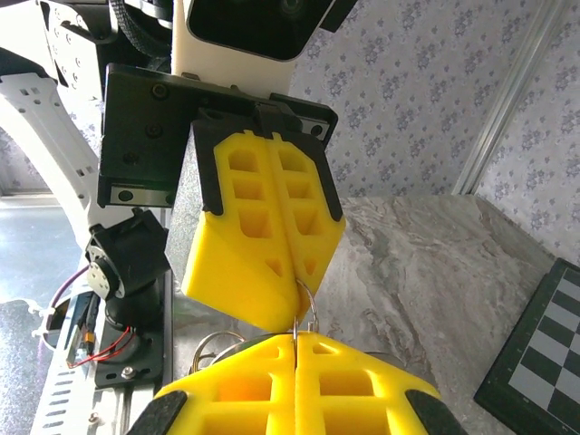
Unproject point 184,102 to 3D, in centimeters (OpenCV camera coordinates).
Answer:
(-3.9, -4.2, 12.8)

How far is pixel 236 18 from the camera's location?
111 mm

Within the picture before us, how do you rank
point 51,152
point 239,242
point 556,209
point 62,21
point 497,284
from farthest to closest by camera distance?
point 556,209, point 497,284, point 51,152, point 62,21, point 239,242

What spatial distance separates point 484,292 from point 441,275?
2.78 inches

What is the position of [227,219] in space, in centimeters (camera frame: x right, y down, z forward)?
(-1.8, 0.1, 10.0)

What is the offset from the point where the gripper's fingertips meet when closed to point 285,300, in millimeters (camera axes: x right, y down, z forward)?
(-3, -13, 5)

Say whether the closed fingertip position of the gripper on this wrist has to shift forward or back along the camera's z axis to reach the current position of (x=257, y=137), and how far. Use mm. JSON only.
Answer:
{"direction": "forward", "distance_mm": 30}

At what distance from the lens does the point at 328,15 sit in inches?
4.80

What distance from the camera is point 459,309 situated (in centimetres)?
54.6

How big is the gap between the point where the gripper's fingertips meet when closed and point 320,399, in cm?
3.2

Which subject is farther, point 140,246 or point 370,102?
point 370,102

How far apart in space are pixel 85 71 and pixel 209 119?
0.153 m

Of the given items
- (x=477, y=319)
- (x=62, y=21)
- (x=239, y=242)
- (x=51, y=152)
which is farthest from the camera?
(x=477, y=319)

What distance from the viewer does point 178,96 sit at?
126 mm

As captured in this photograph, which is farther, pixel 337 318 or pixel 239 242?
pixel 337 318

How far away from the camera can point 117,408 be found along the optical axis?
364 millimetres

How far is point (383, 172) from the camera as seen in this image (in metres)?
0.833

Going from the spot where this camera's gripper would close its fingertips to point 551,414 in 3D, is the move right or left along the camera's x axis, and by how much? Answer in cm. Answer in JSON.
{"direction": "right", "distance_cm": 28.2}

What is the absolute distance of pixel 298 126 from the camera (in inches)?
5.43

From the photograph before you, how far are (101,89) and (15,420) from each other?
1.124 ft

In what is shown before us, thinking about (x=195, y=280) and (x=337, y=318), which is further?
(x=337, y=318)

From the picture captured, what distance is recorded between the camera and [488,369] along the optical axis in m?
0.464

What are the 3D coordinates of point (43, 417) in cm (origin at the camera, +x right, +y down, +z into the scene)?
(-24.8, 19.9, 35.0)

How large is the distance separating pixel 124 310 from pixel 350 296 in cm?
31.0

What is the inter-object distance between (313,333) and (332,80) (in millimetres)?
648

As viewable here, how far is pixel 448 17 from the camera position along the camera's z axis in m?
0.653

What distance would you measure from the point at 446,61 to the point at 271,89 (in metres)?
0.685
